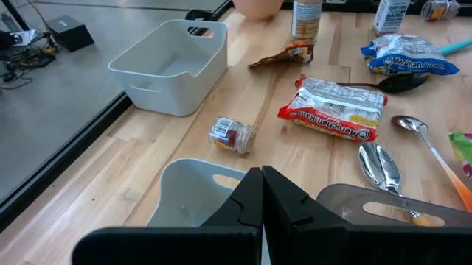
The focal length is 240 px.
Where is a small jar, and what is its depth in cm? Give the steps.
Location: (231, 135)
Endpoints: (210, 128), (253, 142)
Size in the image = √((253 - 210)² + (142 - 128)²) = 45 px
Actual size ≈ 6.0 cm
Distance = focal length × actual size / size in the image = 240 × 6.0 / 45 = 32.0 cm
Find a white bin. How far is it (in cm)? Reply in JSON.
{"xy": [169, 69], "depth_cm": 49.2}
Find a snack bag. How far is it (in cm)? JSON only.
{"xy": [403, 54], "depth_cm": 37.4}
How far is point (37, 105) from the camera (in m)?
2.032
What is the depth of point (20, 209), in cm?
29.5
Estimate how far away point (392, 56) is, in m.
0.377
